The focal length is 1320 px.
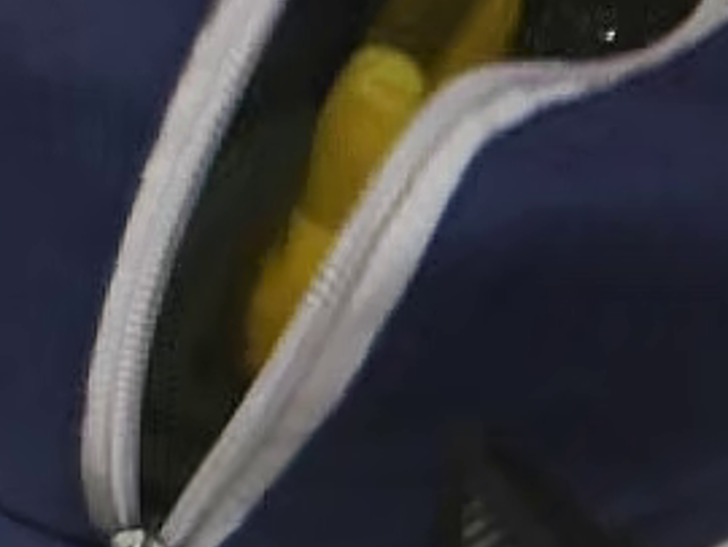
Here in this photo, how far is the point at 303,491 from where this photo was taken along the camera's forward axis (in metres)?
0.160

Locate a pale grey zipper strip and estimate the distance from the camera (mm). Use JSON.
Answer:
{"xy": [179, 200], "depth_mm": 153}

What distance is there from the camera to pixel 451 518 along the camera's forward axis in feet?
0.385

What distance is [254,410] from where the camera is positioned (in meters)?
0.149

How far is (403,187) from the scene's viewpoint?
13.0 centimetres

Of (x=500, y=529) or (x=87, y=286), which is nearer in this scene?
(x=500, y=529)

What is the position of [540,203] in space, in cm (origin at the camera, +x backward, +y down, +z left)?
(-13.4, -0.7, -1.7)

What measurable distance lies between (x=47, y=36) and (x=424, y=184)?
0.175 ft

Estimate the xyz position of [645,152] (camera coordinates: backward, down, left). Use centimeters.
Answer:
(-14.6, -1.3, -2.9)

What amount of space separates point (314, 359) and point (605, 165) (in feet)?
0.118

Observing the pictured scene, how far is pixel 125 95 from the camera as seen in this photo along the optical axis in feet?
0.501

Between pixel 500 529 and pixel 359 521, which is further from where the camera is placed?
pixel 359 521

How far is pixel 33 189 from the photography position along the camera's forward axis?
0.159 m

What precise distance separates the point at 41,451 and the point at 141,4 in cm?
6.6

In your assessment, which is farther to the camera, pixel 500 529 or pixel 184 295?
pixel 184 295

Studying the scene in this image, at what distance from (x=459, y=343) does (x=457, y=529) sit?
2.9cm

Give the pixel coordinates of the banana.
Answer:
(381, 146)

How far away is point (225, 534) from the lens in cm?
17.3

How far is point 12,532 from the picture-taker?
0.651ft
